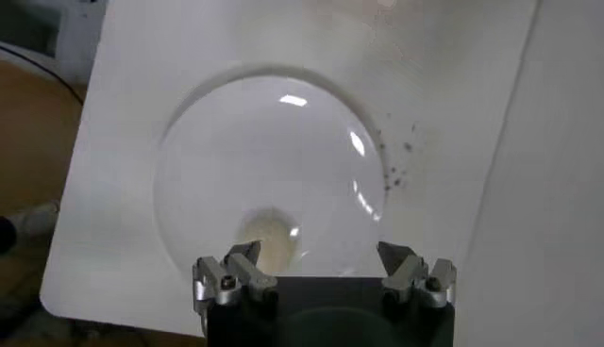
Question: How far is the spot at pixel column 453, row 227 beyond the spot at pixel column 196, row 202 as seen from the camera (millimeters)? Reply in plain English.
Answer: Roughly 79 millimetres farther from the camera.

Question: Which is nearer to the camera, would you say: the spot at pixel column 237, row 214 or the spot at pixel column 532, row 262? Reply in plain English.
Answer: The nearer one is the spot at pixel column 237, row 214.

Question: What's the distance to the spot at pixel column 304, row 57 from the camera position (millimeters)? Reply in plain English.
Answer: 434 millimetres.

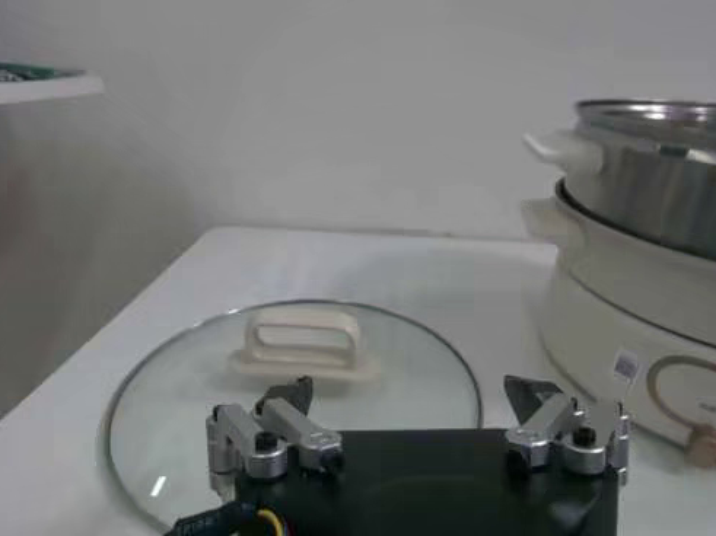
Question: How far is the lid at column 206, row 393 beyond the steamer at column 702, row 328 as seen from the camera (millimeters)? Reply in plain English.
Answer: Roughly 95 millimetres farther from the camera.

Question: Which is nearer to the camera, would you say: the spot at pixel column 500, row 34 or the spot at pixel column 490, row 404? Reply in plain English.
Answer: The nearer one is the spot at pixel column 490, row 404.

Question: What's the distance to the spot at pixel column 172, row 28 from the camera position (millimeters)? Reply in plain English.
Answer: 641 millimetres.

